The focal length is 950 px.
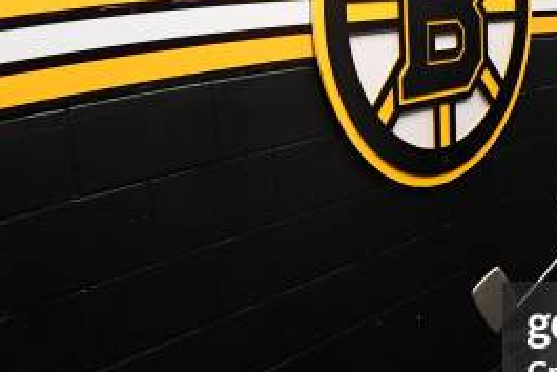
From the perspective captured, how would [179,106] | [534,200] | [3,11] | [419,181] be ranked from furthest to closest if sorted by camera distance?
[534,200], [419,181], [179,106], [3,11]

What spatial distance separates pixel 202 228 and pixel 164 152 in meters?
0.20

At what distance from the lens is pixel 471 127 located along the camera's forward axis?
9.88ft

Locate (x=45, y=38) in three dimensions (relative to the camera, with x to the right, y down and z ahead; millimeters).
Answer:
(-416, -265, 1771)

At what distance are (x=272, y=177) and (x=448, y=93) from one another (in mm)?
829

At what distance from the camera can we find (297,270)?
7.82 ft

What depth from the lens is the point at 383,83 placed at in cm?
257

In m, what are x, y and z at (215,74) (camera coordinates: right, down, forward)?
(-0.13, -0.24, 2.10)

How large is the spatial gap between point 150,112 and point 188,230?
0.91ft

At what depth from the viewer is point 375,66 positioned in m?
2.54

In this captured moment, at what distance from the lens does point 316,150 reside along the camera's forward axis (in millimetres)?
2393

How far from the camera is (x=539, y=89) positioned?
348cm

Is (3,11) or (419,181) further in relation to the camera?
(419,181)

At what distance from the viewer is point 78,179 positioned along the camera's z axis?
1.86 m

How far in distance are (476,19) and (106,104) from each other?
58.4 inches

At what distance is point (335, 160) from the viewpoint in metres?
2.46

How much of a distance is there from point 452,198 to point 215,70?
1149 millimetres

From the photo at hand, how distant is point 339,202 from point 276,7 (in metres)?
0.55

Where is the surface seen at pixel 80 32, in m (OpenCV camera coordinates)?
(-0.36, -0.29, 1.83)

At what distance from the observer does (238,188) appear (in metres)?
2.19

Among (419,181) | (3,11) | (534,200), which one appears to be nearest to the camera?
(3,11)

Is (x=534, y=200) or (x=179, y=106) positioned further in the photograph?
(x=534, y=200)
